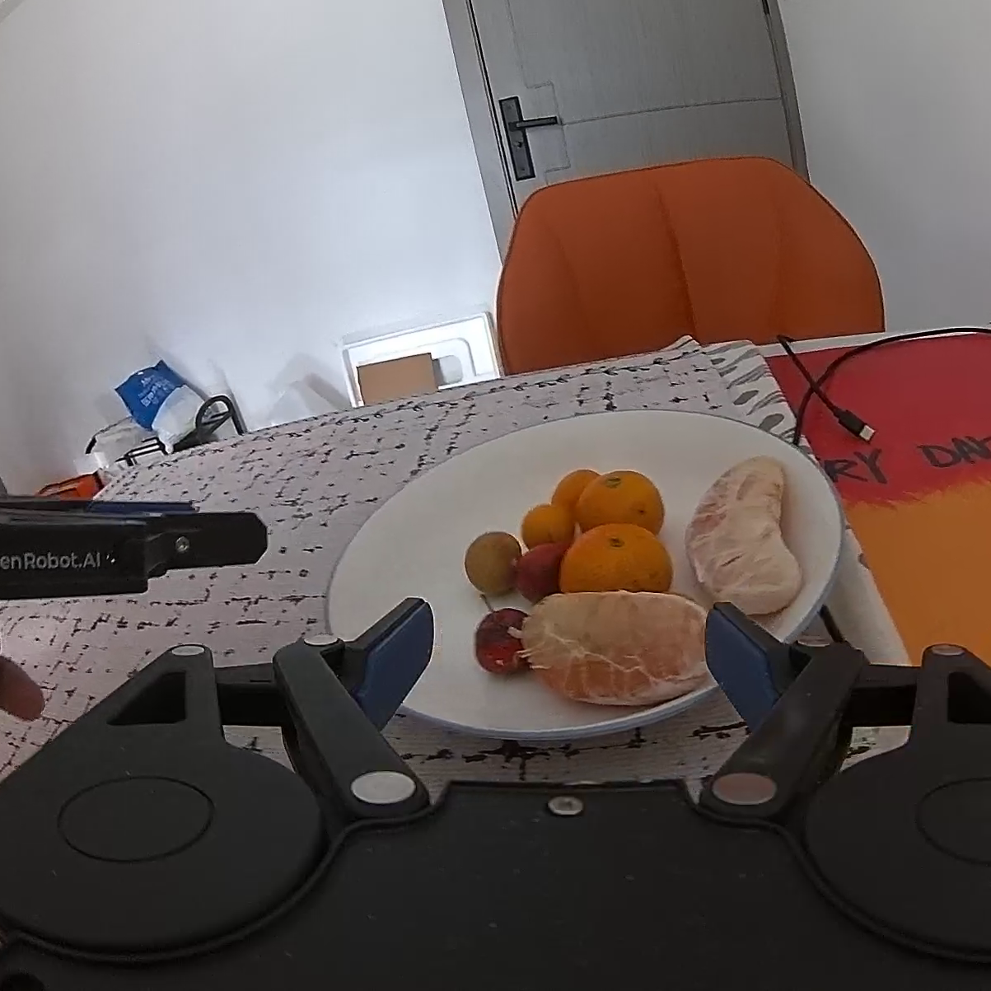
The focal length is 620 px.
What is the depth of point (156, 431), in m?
1.654
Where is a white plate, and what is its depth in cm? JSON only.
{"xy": [408, 550], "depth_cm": 27.4}
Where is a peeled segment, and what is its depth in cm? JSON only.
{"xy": [596, 647], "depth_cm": 18.8}
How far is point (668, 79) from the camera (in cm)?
138.8
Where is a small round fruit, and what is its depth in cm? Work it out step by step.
Position in the image: (490, 558)
Edges: (484, 593), (498, 531)
Size in pixels = √((498 − 484)² + (593 − 531)²) = 64 px
Physical size ≈ 2.7 cm
Distance = focal length × physical size / size in pixels = 620 × 2.7 / 64 = 26.2 cm
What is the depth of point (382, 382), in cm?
176.6
